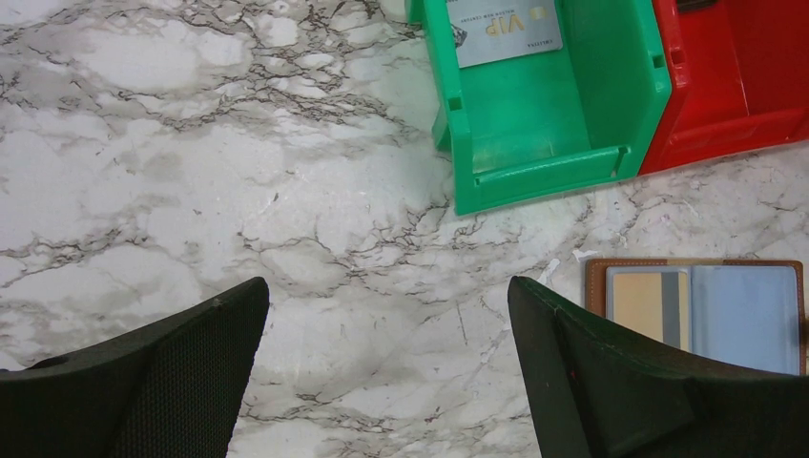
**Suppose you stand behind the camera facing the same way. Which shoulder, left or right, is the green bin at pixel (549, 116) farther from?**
Left

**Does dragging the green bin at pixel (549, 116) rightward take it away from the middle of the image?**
Yes

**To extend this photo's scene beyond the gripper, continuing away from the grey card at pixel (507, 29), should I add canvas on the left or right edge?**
Left

